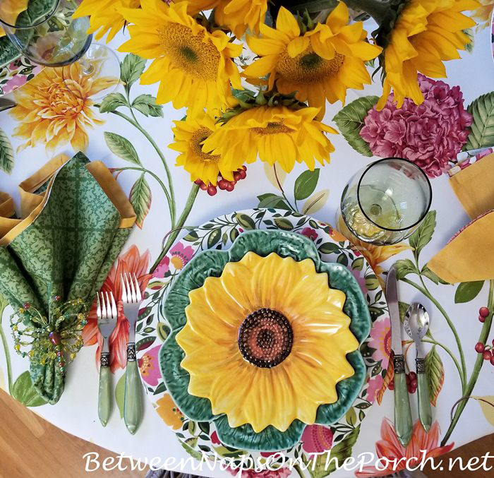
I'd like the distance from the camera to the spoon seen at column 417, row 335. (Unit: centimeters) Round it. Spell it out.
=> eighty-three centimetres
Check: the point at column 229, row 308 nearer than 50 centimetres to camera? True or false?
=> false
Estimate the distance between the camera and the floral charger plate seen at column 161, row 330. (Unit: centimeters) Round it. Spell it out.
=> eighty-two centimetres
What distance separates the knife seen at column 398, row 364 from the camera, in centimeters? Round it. Spell it out.
=> eighty-two centimetres
If I'm looking through this camera, how far away is the fork seen at column 131, row 362, in centimeters? Round it. Spell it out.
=> eighty-two centimetres
